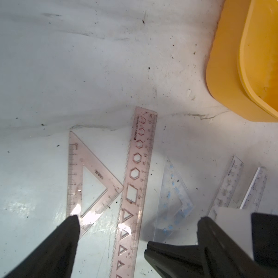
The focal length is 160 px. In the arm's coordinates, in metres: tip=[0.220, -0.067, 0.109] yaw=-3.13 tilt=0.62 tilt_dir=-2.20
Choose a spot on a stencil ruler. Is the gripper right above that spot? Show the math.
Stencil ruler: pixel (139, 168)
Spot straight below the gripper: (109, 185)
Gap right in the image ≈ 0.036 m
Gap up in the image ≈ 0.016 m
Image right, in the arm's axes = (cos(yaw), sin(yaw)) = (cos(-3.13), sin(-3.13)) = (-1.000, -0.012)
Image up, in the arm's axes = (-sin(yaw), cos(yaw)) = (0.012, -1.000)
Move = gap right × image right + gap up × image up = 0.036 × (-1.000, -0.012) + 0.016 × (0.012, -1.000) = (-0.036, -0.016) m
Target = tip + move = (0.220, -0.067) + (-0.036, -0.016) = (0.184, -0.083) m
Distance to move = √((-0.036)² + (-0.016)²) = 0.039 m
Lined up (within 0.02 m)? 0.039 ≥ 0.02, so no
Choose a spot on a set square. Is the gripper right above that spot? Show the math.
Set square: pixel (75, 173)
Spot straight below the gripper: (109, 185)
Gap right in the image ≈ -0.036 m
Gap up in the image ≈ 0.015 m
Image right, in the arm's axes = (cos(yaw), sin(yaw)) = (cos(-3.13), sin(-3.13)) = (-1.000, -0.012)
Image up, in the arm's axes = (-sin(yaw), cos(yaw)) = (0.012, -1.000)
Move = gap right × image right + gap up × image up = -0.036 × (-1.000, -0.012) + 0.015 × (0.012, -1.000) = (0.036, -0.015) m
Target = tip + move = (0.220, -0.067) + (0.036, -0.015) = (0.256, -0.082) m
Distance to move = √(0.036² + (-0.015)²) = 0.039 m
Lined up (within 0.02 m)? 0.039 ≥ 0.02, so no
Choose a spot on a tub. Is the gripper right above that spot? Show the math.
Tub: pixel (225, 72)
Spot straight below the gripper: (109, 185)
Gap right in the image ≈ 0.131 m
Gap up in the image ≈ 0.126 m
Image right, in the arm's axes = (cos(yaw), sin(yaw)) = (cos(-3.13), sin(-3.13)) = (-1.000, -0.012)
Image up, in the arm's axes = (-sin(yaw), cos(yaw)) = (0.012, -1.000)
Move = gap right × image right + gap up × image up = 0.131 × (-1.000, -0.012) + 0.126 × (0.012, -1.000) = (-0.129, -0.128) m
Target = tip + move = (0.220, -0.067) + (-0.129, -0.128) = (0.091, -0.195) m
Distance to move = √((-0.129)² + (-0.128)²) = 0.182 m
Lined up (within 0.02 m)? 0.182 ≥ 0.02, so no
